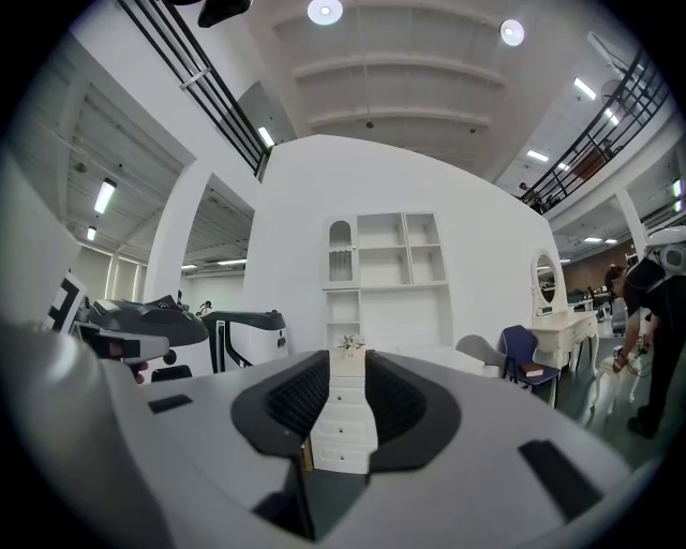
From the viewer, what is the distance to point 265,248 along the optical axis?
1.70 meters

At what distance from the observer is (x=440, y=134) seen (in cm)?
342.5

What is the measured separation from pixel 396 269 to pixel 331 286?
2.046 feet

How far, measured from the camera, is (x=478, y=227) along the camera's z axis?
55.99 inches

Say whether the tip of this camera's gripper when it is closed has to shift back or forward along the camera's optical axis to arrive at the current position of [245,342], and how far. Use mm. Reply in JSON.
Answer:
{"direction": "forward", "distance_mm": 786}

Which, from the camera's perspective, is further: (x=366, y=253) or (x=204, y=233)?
(x=204, y=233)

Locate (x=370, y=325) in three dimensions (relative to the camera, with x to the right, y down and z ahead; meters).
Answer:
(0.213, 0.463, 1.392)

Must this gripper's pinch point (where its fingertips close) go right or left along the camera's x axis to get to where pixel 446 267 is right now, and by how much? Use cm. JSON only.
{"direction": "right", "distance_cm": 79.6}

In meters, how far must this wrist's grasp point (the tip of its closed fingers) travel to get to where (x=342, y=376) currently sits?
0.82

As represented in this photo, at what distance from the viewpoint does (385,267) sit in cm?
147.0

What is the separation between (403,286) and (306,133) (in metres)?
4.94

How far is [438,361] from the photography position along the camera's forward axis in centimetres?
85.9

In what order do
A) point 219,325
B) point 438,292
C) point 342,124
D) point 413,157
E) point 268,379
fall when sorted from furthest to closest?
point 342,124
point 413,157
point 438,292
point 219,325
point 268,379

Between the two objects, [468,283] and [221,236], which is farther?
[221,236]

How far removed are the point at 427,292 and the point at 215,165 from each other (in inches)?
95.10

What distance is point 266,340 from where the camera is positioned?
97.6 cm

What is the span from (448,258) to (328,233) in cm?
114.7

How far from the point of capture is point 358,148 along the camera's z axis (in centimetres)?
185.9

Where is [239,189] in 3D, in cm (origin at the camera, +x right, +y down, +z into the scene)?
(-125.6, -99.0, 158.1)

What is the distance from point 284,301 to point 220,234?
2417mm

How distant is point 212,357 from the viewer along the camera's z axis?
0.83 meters

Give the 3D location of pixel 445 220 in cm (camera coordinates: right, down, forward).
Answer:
(102.3, -54.8, 148.2)

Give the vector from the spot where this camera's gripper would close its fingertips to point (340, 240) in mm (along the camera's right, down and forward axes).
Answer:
(-42, -321, 1208)

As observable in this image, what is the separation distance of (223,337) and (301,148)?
100.38 inches

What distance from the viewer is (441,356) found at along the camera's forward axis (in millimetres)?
940

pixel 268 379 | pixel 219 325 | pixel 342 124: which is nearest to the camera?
pixel 268 379

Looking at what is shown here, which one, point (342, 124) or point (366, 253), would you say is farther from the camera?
point (342, 124)
